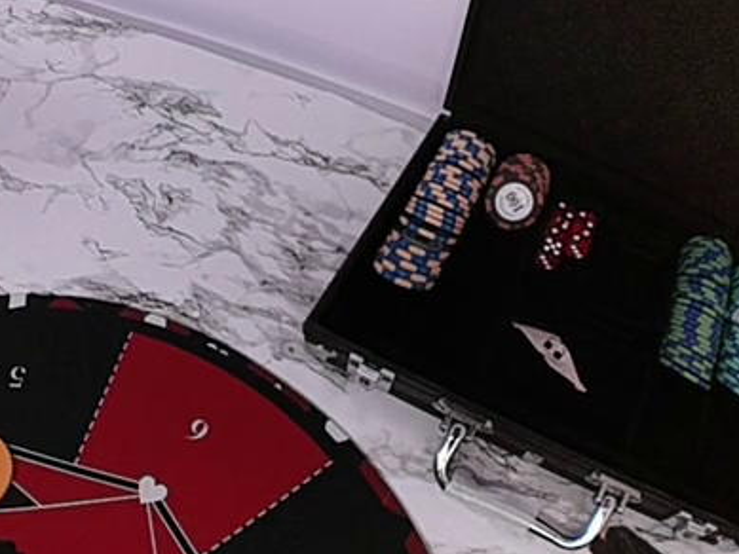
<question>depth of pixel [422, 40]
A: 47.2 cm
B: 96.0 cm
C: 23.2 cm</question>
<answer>A</answer>
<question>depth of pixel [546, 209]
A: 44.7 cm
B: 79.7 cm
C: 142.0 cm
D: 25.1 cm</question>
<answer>A</answer>
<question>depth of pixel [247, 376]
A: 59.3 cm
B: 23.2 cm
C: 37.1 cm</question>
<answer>C</answer>
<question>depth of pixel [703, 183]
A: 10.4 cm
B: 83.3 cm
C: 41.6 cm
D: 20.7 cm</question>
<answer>C</answer>
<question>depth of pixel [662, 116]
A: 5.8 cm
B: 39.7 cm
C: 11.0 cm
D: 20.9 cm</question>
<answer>B</answer>
